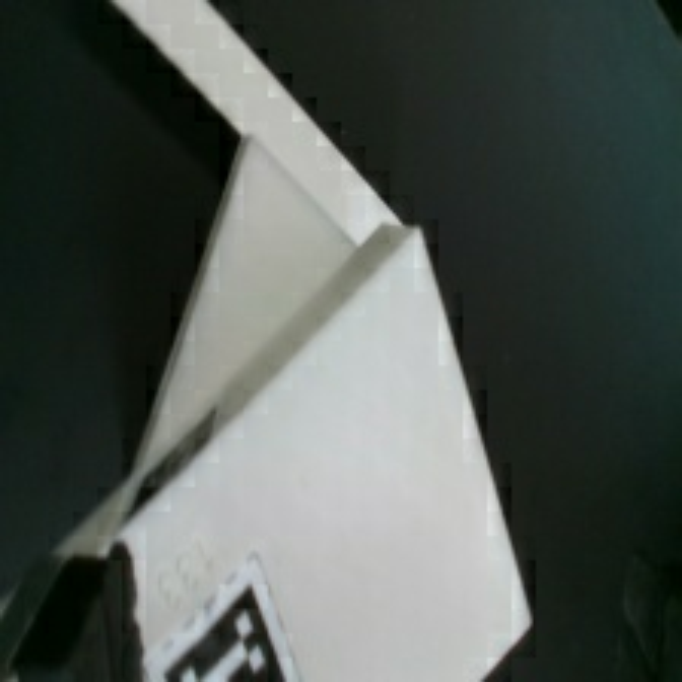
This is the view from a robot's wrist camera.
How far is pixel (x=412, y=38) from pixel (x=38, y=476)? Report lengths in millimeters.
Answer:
235 millimeters.
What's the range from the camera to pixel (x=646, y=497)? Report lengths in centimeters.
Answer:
33.6 centimeters.
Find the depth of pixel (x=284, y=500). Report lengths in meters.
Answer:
0.099 meters.
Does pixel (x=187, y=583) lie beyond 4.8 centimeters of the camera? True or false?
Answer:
True.
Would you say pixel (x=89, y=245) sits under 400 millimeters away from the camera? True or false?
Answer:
True.
